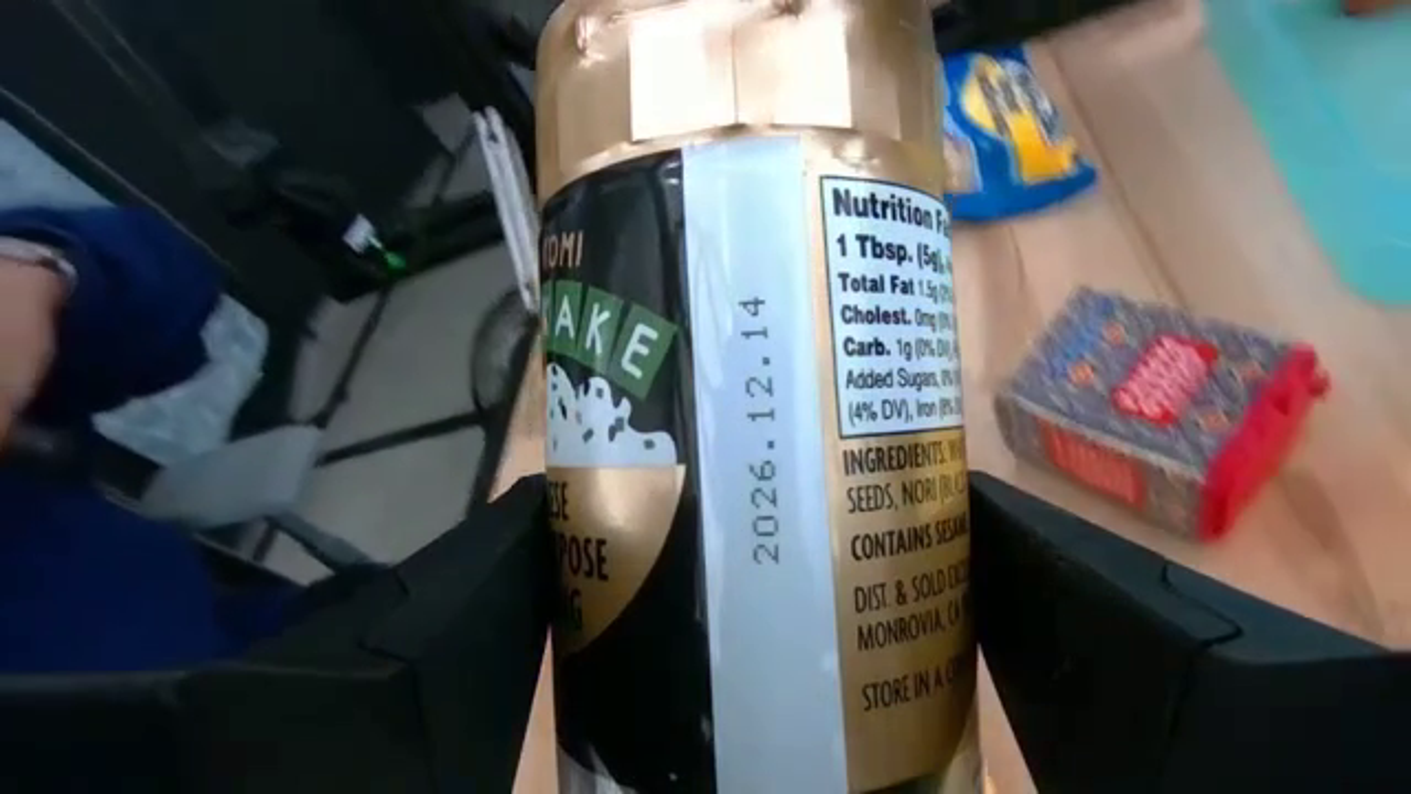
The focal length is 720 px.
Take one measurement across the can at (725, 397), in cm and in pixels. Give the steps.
Real size ≈ 5.0 cm
Edge pixels: (547, 404), (959, 389)
Size in pixels = √((959 − 547)² + (404 − 389)²) = 412 px
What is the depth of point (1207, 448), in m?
0.225
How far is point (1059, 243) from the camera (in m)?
0.362
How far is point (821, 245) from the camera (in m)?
0.077
